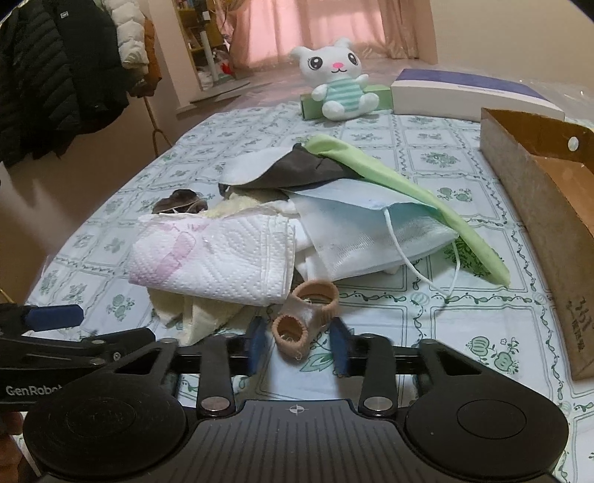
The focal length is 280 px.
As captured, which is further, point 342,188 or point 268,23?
point 268,23

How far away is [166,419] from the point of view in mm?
51

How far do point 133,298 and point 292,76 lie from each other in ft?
4.76

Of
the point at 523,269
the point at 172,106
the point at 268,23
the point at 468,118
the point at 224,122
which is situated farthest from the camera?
the point at 268,23

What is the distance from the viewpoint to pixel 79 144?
3.035ft

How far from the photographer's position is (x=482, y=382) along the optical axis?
2.40 inches

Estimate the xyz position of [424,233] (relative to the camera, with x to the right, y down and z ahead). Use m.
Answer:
(0.081, -0.015, 0.161)

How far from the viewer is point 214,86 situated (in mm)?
1414

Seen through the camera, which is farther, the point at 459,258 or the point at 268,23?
the point at 268,23

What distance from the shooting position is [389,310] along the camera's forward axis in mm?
173

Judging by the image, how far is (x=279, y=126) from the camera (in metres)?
0.50

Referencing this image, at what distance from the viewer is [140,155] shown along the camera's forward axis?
4.248 feet

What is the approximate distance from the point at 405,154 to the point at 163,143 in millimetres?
1516

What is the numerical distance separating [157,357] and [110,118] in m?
1.07

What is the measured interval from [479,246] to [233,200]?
0.641 ft

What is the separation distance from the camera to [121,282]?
250 mm

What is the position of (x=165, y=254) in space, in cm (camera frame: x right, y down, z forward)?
(-8.6, -0.1, 17.0)
